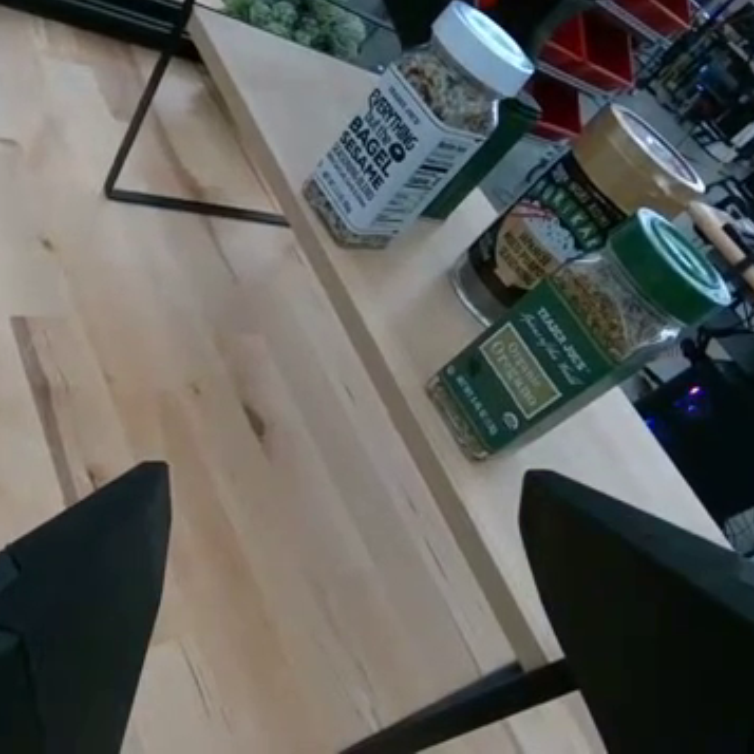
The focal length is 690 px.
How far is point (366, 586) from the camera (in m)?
0.411
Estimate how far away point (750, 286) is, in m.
2.006
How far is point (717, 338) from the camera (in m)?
2.285
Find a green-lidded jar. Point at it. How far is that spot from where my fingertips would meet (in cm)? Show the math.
Where the fingertips would meet: at (351, 495), depth ≈ 10.9 cm
Green-lidded jar: at (636, 290), depth ≈ 23.0 cm
Ahead = object depth − fingertip depth = 23.0 − 10.9 = 12.1 cm
Right of the fingertips ≈ 10.8 cm
Down from the fingertips ≈ -4.8 cm
Total distance = √(ahead² + right² + down²) = √(12.1² + 10.8² + (-4.8)²) = 16.9 cm
